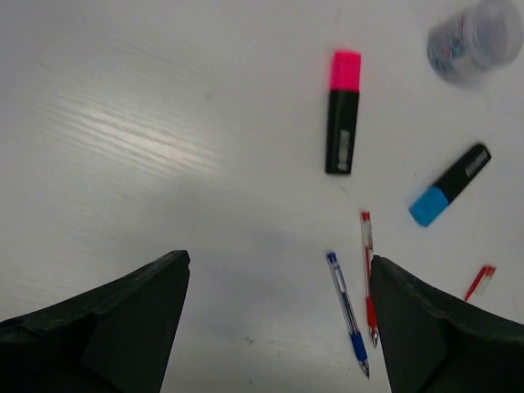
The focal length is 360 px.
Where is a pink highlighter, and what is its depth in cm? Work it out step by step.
Position in the image: (344, 77)
Endpoints: (338, 173), (347, 50)
Size in pixels = √((347 - 338)² + (173 - 50)²) = 123 px
True size ≈ 10.3 cm
Distance from the camera = focal length · true size / size in pixels = 360 · 10.3 / 123 = 30.1 cm
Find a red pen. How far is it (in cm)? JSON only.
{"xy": [365, 216], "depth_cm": 33.8}
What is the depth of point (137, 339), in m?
0.103
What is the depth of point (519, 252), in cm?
40.1
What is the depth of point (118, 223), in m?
0.277
